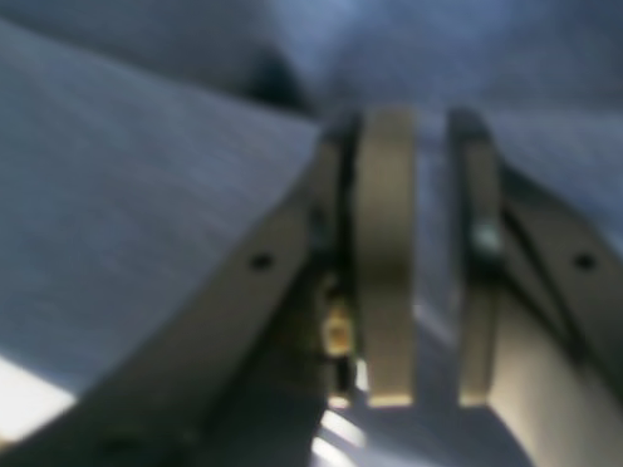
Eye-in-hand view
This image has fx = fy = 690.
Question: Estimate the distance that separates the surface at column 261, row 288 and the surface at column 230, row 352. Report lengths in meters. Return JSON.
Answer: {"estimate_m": 0.012}

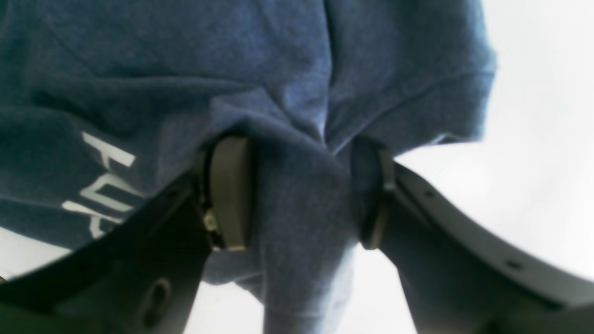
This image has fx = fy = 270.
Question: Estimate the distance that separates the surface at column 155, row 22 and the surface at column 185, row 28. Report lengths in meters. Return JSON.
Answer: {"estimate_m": 0.014}

